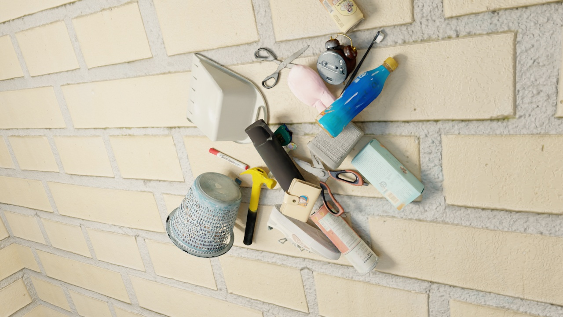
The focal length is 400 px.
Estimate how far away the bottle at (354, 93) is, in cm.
91.2
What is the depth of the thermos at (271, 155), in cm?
110.1
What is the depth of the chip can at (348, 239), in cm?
111.7
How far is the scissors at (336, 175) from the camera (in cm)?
108.6
